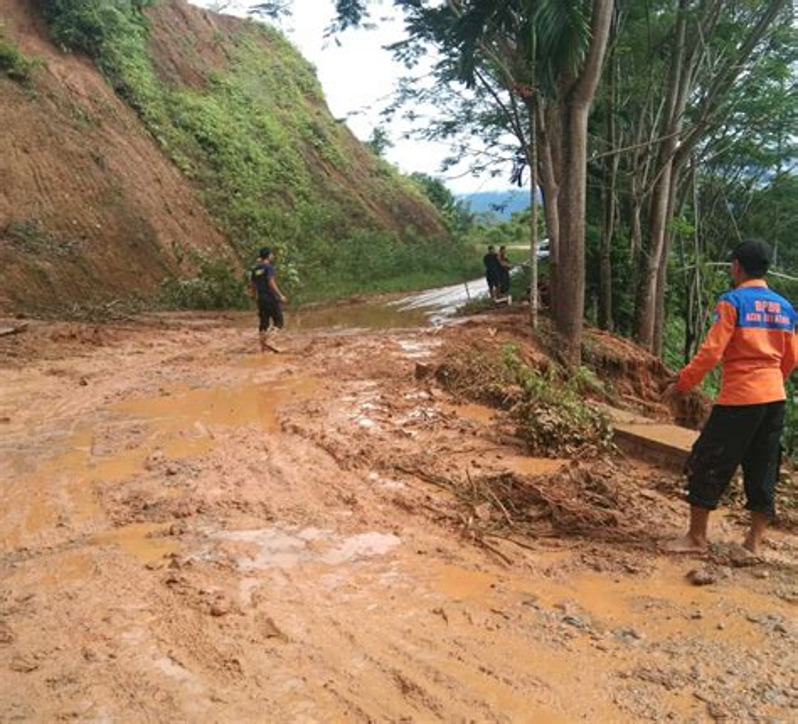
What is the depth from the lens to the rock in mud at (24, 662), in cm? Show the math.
Edge pixels: (9, 662), (39, 664)
Physical span across the view ~ 12.3 cm
Span in pixels = sqrt((39 - 9)**2 + (664 - 662)**2) = 30 px
Focal length ~ 760 px
Distance = focal length * physical span / span in pixels = 760 * 12.3 / 30 = 311.6 cm
